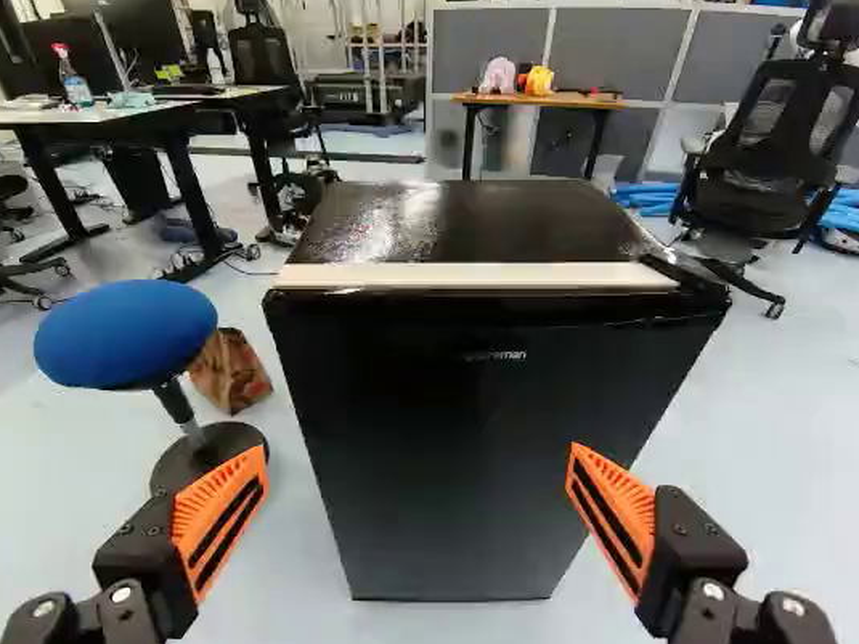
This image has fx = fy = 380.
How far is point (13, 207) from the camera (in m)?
1.773
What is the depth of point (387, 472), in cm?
55.4
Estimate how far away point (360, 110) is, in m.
4.678
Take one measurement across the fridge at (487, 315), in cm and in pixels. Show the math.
Real span ≈ 78.3 cm
Opposite edges: (339, 553), (572, 180)
Span in pixels = √((572 - 339)² + (553 - 180)²) = 440 px
